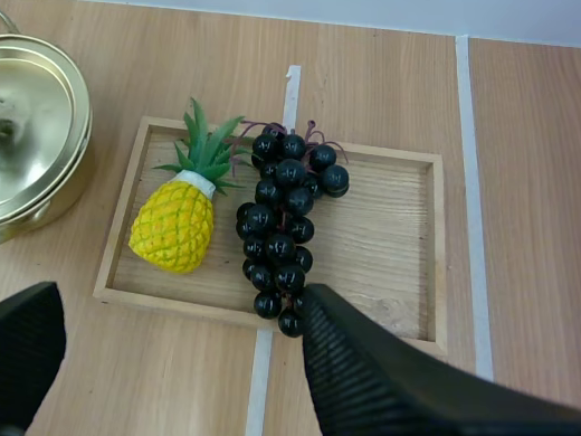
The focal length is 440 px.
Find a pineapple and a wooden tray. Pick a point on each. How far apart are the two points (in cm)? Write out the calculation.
Pineapple: at (173, 226), depth ~ 30.1 cm
Wooden tray: at (377, 247), depth ~ 34.9 cm
Gap in the image plane ~ 15.8 cm
Depth gap = 34.9 - 30.1 = 4.8 cm
Straight-line distance = sqrt(gap in the image plane**2 + depth gap**2) = sqrt(15.8**2 + 4.8**2) = 16.5 cm
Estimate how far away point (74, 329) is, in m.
0.340
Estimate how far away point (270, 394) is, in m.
0.318
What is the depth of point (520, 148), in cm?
38.8
